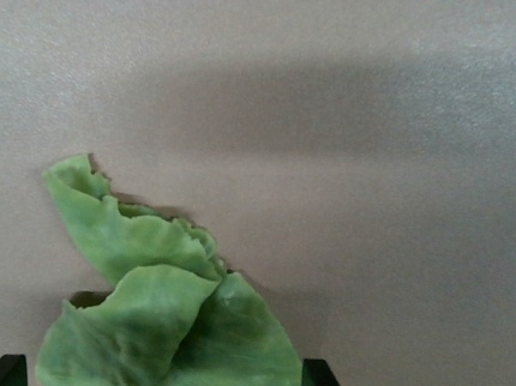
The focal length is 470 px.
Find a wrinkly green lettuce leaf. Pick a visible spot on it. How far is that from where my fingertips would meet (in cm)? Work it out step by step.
Where the fingertips would meet: at (165, 381), depth ≈ 16.4 cm
Wrinkly green lettuce leaf: at (173, 377), depth ≈ 18.0 cm
Forward = object depth - fingertip depth = 18.0 - 16.4 = 1.6 cm
Right of the fingertips ≈ 0.2 cm
Down from the fingertips ≈ 0.4 cm
Total distance = sqrt(forward^2 + right^2 + down^2) = sqrt(1.6^2 + 0.2^2 + 0.4^2) = 1.7 cm
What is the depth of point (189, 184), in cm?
16.7
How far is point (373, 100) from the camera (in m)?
0.157
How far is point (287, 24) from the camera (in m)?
0.152
